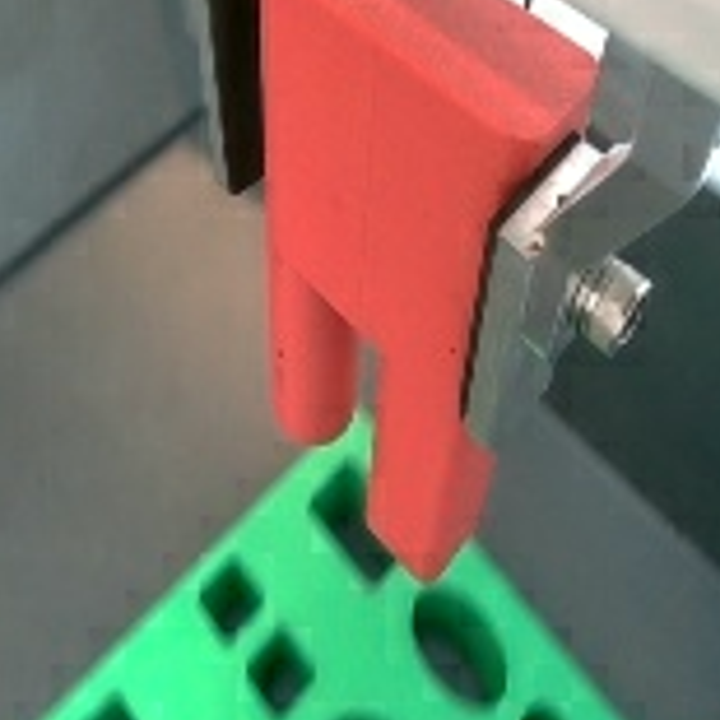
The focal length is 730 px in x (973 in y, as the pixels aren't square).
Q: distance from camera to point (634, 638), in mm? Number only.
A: 423
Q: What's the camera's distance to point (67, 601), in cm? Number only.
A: 40.9
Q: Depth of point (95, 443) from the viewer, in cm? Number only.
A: 45.6
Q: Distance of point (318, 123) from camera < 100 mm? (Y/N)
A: N
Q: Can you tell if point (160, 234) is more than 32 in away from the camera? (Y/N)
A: N
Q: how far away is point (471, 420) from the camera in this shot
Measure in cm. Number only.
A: 13.7
